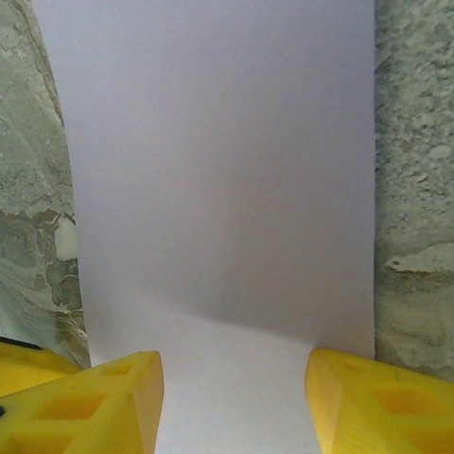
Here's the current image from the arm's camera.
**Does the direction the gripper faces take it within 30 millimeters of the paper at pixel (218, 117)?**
no

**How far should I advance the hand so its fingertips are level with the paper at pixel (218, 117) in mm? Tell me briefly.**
Something like 22 millimeters.

